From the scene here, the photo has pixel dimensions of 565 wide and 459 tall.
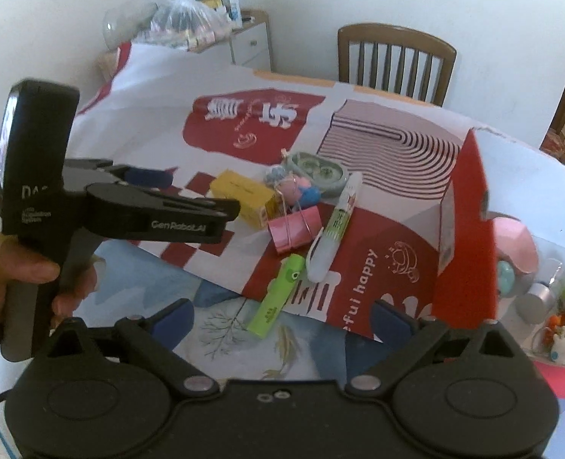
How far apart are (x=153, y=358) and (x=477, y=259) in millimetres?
184

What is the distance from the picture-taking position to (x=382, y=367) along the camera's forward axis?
61 millimetres

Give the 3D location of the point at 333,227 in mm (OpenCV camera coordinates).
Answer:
(48, -2, 261)

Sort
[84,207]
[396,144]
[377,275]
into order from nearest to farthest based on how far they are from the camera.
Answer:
1. [84,207]
2. [377,275]
3. [396,144]

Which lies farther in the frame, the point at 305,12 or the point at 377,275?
the point at 305,12

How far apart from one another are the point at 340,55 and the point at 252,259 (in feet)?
3.17

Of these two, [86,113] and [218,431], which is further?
[86,113]

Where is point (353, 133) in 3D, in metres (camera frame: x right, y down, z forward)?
(0.099, -0.136, 0.374)

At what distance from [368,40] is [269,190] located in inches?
36.33

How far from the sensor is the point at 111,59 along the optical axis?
628 mm

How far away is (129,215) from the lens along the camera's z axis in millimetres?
129

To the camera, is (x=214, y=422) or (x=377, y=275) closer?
(x=214, y=422)

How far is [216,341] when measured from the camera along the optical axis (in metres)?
0.22

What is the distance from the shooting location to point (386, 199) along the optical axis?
299mm

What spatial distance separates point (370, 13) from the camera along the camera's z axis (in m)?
0.79

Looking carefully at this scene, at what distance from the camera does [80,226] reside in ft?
0.41

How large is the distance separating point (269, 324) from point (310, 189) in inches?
5.54

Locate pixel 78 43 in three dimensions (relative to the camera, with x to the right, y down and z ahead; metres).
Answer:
(-0.628, -0.581, 0.557)

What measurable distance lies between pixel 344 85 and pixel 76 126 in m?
0.62

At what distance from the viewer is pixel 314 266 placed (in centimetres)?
24.3

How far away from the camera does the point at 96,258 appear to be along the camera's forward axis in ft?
0.58

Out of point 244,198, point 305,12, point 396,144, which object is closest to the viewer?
point 244,198

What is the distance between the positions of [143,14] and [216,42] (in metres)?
0.28
